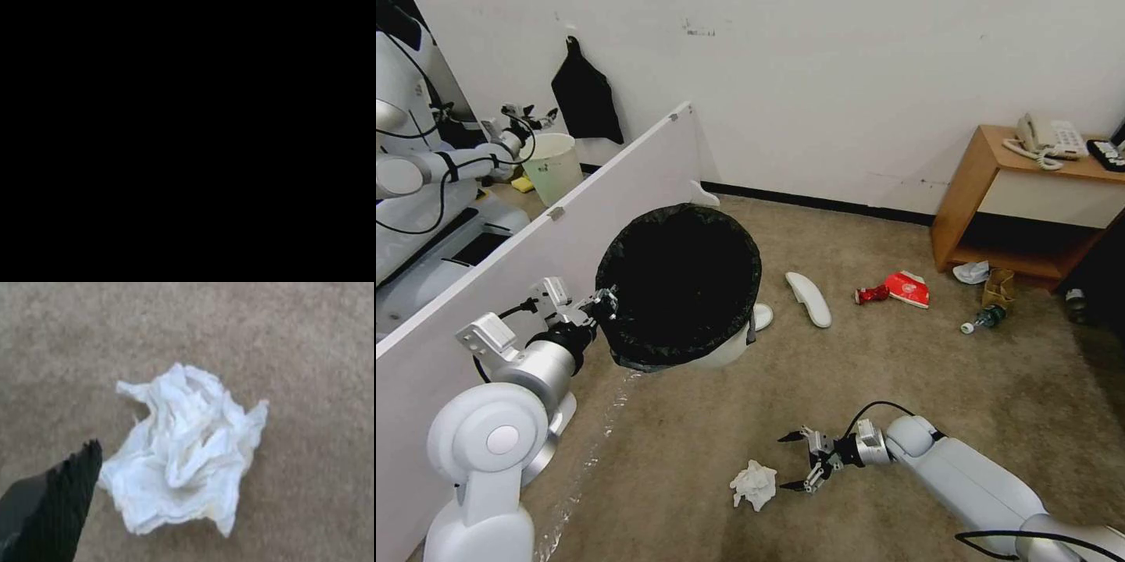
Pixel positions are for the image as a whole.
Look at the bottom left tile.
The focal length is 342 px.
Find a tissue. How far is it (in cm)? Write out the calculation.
Location: (185, 448)
Edges: (169, 523), (197, 369)
Size in the image = √((197 - 169)² + (523 - 369)²) = 157 px
Physical size ≈ 9.0 cm
Distance from the camera = focal length × physical size / size in the image = 342 × 9.0 / 157 = 19.6 cm
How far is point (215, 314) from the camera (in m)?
0.285
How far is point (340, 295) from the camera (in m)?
0.284
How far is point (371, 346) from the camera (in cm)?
25.5
